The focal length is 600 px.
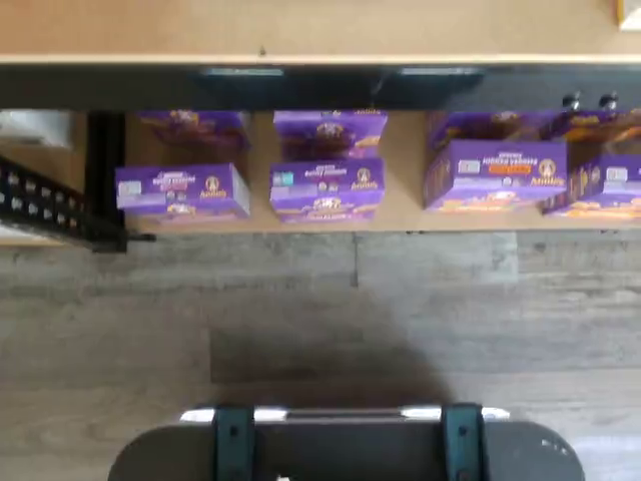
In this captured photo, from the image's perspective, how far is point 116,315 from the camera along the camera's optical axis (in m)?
1.00

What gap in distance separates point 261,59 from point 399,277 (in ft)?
2.46

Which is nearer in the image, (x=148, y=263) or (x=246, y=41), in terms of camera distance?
(x=246, y=41)

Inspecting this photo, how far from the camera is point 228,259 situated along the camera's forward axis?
1005 mm

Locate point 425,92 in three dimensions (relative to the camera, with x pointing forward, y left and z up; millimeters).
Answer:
(318, -50, 83)

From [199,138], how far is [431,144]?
0.35 meters

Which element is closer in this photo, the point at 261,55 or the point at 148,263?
the point at 261,55

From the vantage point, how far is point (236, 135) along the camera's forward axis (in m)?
0.86

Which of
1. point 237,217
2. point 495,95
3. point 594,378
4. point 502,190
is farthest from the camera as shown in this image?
point 594,378

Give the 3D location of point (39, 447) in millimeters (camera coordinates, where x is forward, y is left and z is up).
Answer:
(979, 467, -315)

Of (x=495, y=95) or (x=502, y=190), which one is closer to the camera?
(x=495, y=95)

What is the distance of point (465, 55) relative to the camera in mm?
277

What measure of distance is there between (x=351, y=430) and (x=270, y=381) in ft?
1.17

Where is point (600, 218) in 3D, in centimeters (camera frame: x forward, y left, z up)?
(93.0, -41.5, 5.0)

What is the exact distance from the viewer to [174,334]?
0.99 metres

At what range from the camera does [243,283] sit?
3.286ft

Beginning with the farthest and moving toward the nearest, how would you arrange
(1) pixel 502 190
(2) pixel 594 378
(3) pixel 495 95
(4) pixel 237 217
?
1. (2) pixel 594 378
2. (4) pixel 237 217
3. (1) pixel 502 190
4. (3) pixel 495 95

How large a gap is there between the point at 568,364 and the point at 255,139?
0.62 m

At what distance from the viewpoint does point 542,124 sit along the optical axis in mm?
859

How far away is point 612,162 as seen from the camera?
74.0 cm

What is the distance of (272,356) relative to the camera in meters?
0.99

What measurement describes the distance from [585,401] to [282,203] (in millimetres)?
606

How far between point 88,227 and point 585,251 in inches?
30.60
